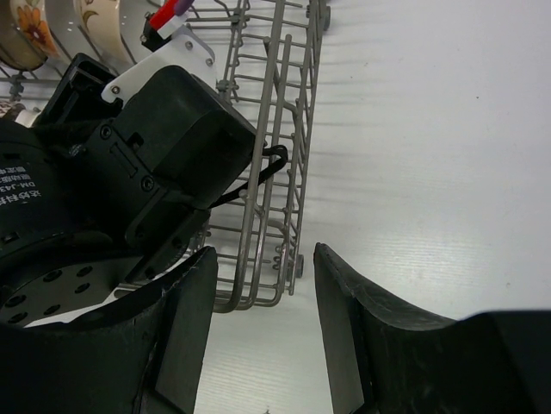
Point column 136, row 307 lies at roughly 82 mm from the camera.
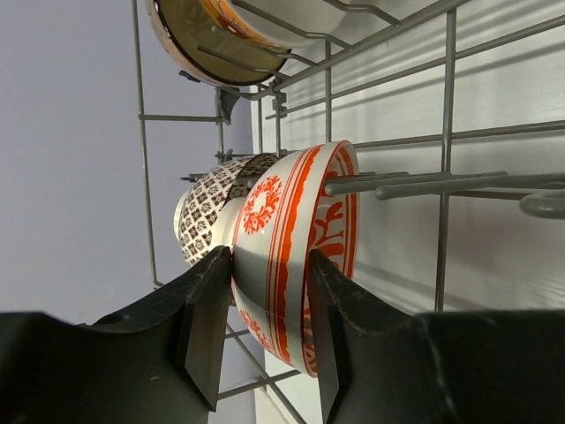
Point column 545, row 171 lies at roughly 150 mm from the camera.
